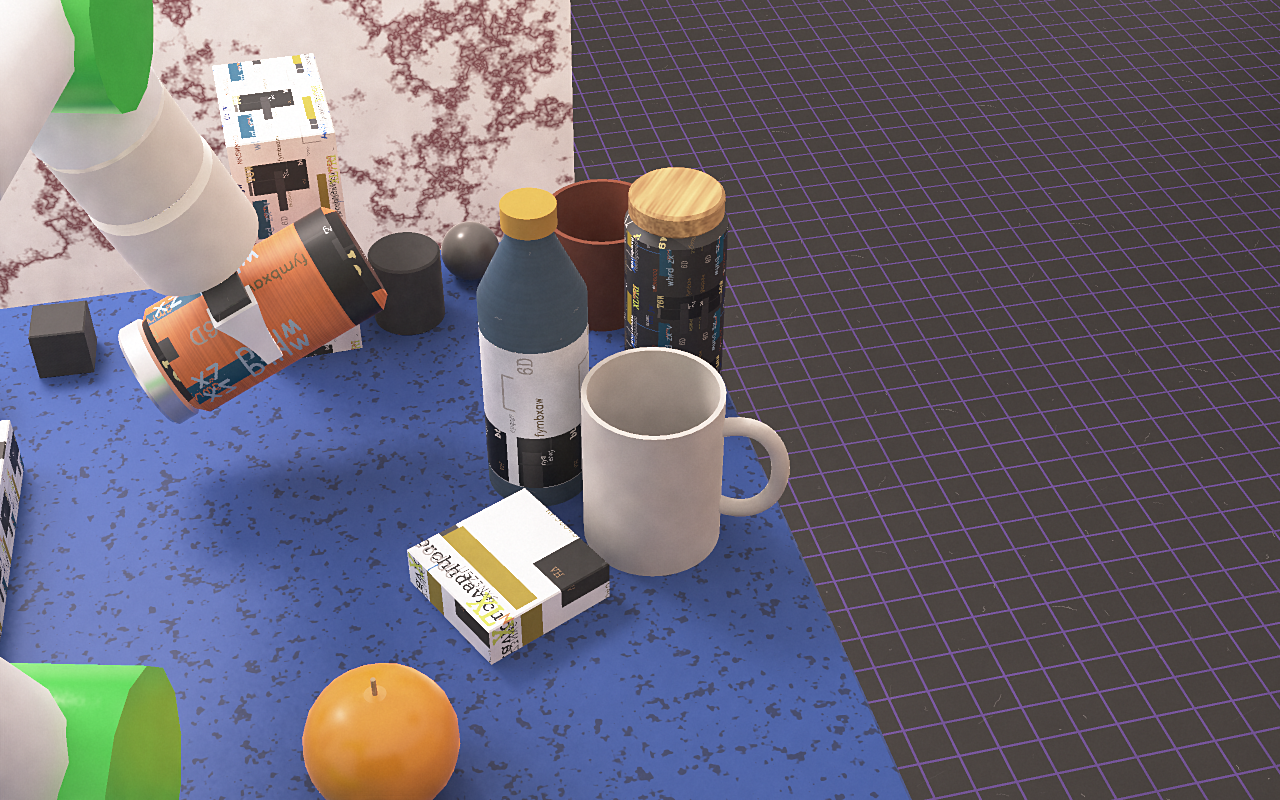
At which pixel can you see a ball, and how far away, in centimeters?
[468, 249], 111.4 centimeters

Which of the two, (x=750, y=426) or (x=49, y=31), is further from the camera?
(x=750, y=426)

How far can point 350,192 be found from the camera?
4.939 feet

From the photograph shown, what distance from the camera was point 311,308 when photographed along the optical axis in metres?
0.919

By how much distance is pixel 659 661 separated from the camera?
0.881m

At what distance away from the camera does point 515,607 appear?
875mm

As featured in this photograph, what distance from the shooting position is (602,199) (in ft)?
3.618

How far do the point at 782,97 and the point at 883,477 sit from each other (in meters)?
0.858

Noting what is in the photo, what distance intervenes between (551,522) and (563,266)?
0.143 meters

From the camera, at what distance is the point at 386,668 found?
0.793m

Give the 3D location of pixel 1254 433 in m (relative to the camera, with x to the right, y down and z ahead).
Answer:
(0.719, 0.039, 1.965)

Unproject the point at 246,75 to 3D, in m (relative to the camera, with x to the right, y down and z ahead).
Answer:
(-0.241, -0.199, 1.030)

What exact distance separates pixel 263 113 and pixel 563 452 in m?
0.273

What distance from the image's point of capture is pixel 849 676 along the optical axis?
0.874 metres

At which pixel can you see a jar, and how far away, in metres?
[676,263], 0.965 metres

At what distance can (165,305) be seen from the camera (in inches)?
36.36

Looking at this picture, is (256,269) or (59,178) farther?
(256,269)

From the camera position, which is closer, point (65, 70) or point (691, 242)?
point (65, 70)

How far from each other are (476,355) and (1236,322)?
136.1cm
